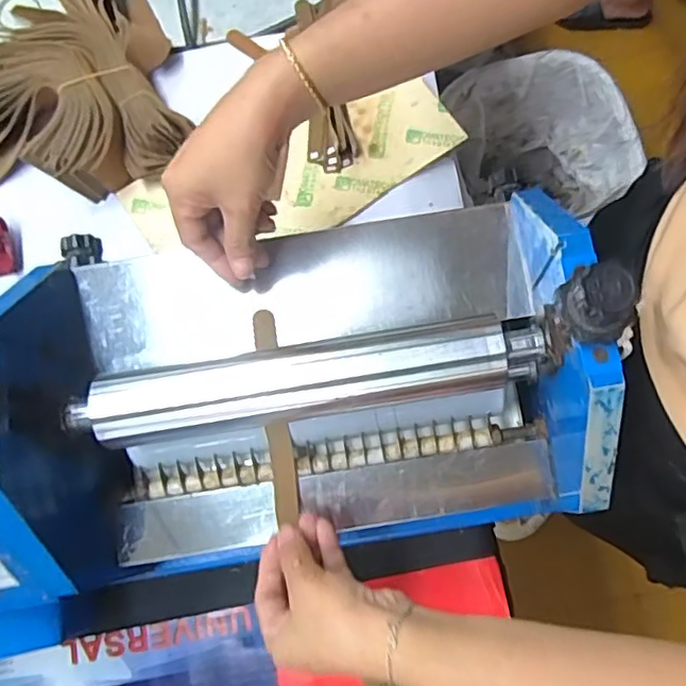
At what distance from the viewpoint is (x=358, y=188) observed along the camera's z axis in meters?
0.620

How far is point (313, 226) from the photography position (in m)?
0.613

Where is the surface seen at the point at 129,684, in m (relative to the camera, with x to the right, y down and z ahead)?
(-0.178, 0.288, 0.542)

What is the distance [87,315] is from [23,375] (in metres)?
0.088

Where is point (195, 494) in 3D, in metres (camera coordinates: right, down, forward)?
(-0.106, 0.111, 0.468)

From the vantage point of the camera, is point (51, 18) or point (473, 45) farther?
point (51, 18)

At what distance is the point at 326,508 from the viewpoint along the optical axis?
1.518ft

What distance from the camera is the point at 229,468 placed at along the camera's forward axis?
1.538 ft

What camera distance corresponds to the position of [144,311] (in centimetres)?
47.6

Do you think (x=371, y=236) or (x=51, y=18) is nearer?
(x=371, y=236)

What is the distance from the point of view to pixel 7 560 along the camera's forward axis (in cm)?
39.8

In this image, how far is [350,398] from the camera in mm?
405

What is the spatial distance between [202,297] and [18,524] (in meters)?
0.201

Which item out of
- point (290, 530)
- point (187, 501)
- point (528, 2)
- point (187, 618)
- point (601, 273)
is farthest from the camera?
point (187, 618)

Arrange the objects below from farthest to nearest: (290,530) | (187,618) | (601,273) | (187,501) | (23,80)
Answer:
1. (23,80)
2. (187,618)
3. (187,501)
4. (290,530)
5. (601,273)

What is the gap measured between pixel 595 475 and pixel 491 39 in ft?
0.904

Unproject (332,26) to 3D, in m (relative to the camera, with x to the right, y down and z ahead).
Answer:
(-0.005, -0.181, 0.369)

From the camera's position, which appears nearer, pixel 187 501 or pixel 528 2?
pixel 528 2

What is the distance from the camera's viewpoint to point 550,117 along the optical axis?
1200 millimetres

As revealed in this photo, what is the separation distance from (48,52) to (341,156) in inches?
11.38

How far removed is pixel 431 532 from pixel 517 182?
29.5cm

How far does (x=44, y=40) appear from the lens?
0.641 m

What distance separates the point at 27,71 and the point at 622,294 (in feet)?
1.911
